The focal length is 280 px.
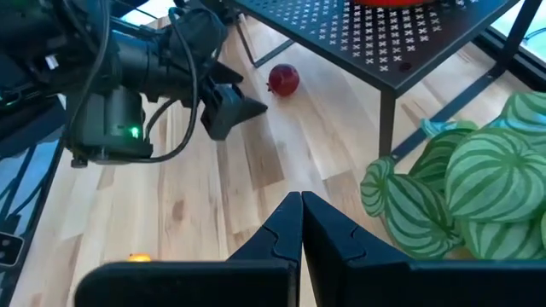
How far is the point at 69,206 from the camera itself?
44.2cm

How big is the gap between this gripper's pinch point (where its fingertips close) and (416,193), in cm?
14.2

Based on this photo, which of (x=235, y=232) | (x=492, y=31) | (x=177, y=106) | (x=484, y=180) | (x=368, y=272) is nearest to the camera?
(x=368, y=272)

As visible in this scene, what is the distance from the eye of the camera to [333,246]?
0.07m

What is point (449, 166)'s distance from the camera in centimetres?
17.6

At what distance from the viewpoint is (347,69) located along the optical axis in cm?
25.5

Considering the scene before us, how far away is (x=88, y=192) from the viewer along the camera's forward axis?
17.69 inches

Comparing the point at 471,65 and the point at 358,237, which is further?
the point at 471,65

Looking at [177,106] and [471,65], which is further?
[177,106]

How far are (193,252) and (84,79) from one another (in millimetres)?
220

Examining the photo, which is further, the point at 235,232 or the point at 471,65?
the point at 471,65

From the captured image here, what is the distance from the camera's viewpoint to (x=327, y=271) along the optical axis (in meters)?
0.07

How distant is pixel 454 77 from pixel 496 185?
0.27m

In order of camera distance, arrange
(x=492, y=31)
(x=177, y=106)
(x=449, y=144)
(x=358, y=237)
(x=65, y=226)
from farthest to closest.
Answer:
(x=177, y=106) → (x=65, y=226) → (x=492, y=31) → (x=449, y=144) → (x=358, y=237)

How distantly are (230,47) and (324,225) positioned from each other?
0.57 meters

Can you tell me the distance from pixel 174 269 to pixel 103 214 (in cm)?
45.9

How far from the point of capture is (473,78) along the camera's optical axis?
36.6 centimetres

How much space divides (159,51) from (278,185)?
0.21 meters

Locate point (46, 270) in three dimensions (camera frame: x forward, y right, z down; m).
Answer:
(0.383, -0.325, 0.163)

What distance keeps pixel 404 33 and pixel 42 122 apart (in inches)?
66.26

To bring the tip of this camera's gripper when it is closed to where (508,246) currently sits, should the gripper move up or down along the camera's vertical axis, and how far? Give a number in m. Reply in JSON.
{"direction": "down", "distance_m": 0.037}

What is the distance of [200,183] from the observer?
1.296 feet

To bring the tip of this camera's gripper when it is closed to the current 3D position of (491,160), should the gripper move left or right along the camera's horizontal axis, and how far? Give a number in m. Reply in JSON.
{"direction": "right", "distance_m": 0.119}

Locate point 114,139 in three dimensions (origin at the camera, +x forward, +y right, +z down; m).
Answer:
(0.244, -0.146, -0.013)

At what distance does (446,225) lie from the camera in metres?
0.20

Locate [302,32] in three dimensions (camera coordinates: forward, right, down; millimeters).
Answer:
(293, 25, -128)

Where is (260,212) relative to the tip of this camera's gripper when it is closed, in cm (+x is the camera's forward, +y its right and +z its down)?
(23.4, -3.3, 5.5)
